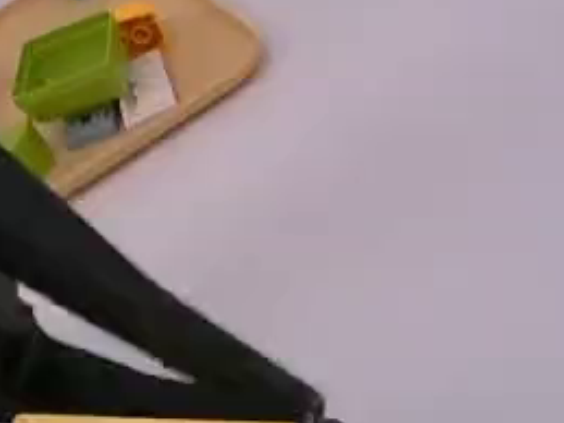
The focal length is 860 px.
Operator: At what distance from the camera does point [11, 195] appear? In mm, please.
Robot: 137 mm.
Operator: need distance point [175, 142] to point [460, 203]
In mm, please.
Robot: 171 mm.
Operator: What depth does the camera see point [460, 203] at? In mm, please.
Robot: 380 mm.
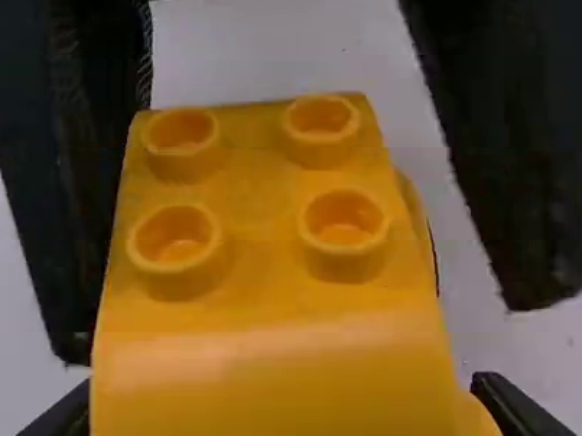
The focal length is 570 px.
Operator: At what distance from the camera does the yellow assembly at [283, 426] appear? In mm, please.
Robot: 52 mm.
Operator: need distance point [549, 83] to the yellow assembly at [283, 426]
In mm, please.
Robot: 43 mm.
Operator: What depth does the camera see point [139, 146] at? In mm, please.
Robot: 74 mm.
